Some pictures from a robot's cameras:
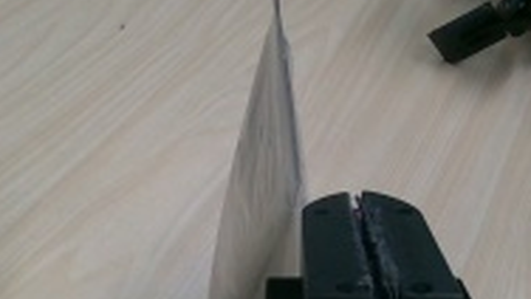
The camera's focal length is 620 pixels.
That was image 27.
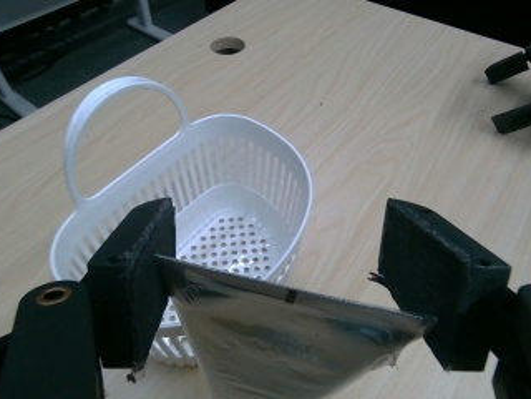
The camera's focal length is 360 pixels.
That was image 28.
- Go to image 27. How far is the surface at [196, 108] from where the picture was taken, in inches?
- roughly 13.2 inches
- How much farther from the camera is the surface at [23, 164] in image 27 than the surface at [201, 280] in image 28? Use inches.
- 9.0 inches
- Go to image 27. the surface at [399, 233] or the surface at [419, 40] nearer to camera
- the surface at [399, 233]
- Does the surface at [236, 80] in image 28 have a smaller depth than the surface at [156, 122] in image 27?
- no
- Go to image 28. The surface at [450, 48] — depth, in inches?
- roughly 20.4 inches
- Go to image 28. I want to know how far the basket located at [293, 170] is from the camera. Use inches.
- roughly 9.8 inches
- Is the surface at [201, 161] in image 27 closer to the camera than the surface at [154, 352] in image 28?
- no
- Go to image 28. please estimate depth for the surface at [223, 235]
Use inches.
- roughly 12.4 inches
